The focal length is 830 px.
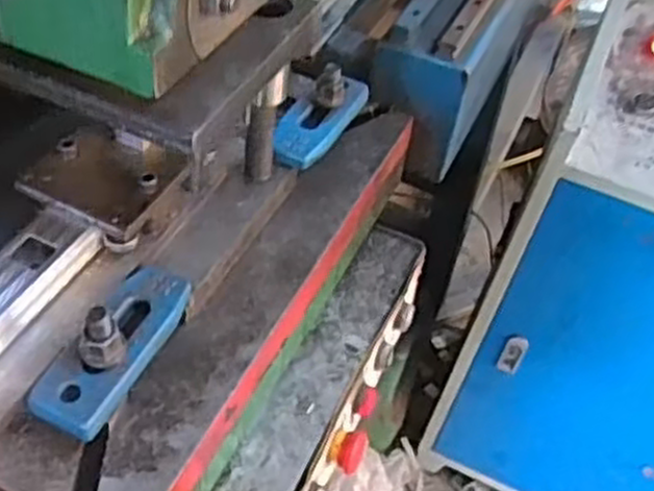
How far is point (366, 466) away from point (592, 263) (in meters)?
0.553

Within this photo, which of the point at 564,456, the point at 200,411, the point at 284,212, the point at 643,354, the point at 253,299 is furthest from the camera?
the point at 564,456

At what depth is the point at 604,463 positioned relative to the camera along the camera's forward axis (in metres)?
1.305

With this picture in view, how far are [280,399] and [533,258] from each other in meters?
0.495

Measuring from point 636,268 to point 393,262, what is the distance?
0.386 m

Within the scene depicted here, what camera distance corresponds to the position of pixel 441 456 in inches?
57.62

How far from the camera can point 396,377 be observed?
1329mm

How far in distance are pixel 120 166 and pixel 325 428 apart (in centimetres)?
27.7

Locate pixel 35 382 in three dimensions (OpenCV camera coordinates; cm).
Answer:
(-19.4, 9.1, 54.9)

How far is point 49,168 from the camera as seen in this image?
2.044 feet

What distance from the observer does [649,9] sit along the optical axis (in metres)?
1.077

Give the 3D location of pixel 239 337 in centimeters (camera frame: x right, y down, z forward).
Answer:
(-6.8, 7.0, 63.8)

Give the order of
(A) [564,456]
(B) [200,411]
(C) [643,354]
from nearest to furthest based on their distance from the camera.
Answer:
(B) [200,411], (C) [643,354], (A) [564,456]

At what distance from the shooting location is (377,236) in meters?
0.863

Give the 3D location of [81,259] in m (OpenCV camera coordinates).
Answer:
(-0.183, 0.010, 0.613)

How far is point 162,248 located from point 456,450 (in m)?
0.912

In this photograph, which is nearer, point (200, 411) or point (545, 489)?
point (200, 411)

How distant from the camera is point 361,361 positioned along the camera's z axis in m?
0.762

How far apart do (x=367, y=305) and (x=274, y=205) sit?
14.7 centimetres

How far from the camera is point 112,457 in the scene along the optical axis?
55.8 cm

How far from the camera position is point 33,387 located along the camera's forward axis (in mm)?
548

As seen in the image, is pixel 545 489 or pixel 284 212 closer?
pixel 284 212

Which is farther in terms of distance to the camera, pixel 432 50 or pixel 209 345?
pixel 432 50
